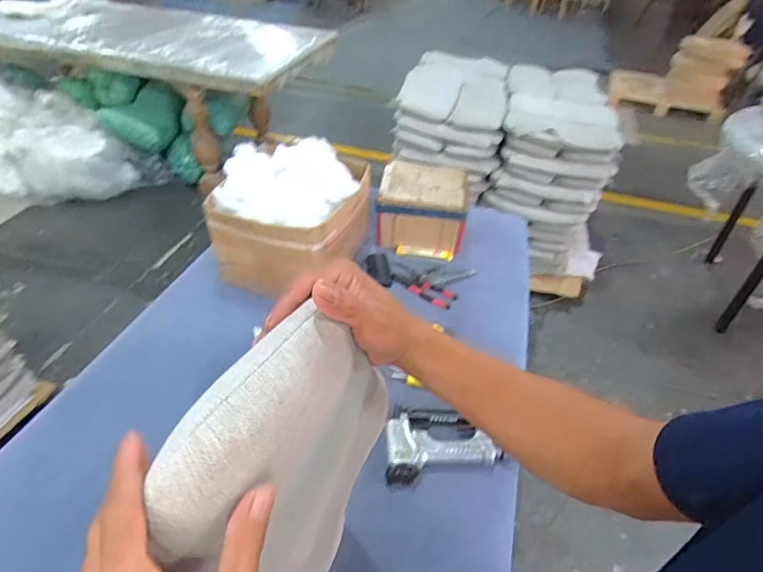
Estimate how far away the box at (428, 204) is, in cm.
119.5
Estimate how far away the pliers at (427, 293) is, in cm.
104.5
